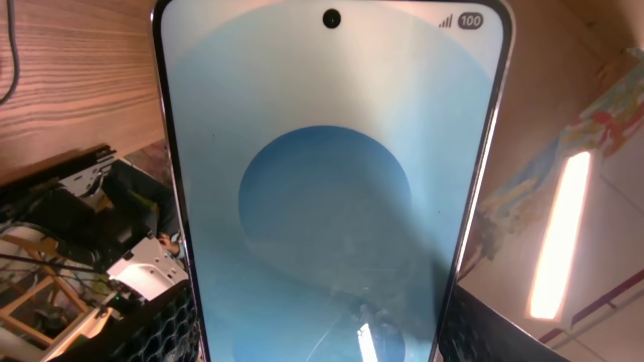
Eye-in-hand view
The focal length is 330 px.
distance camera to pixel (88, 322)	168 centimeters
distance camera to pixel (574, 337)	201 centimeters
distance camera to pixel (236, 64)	7 centimeters
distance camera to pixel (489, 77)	7 centimeters
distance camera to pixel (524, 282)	221 centimeters
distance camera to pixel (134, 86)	52 centimeters
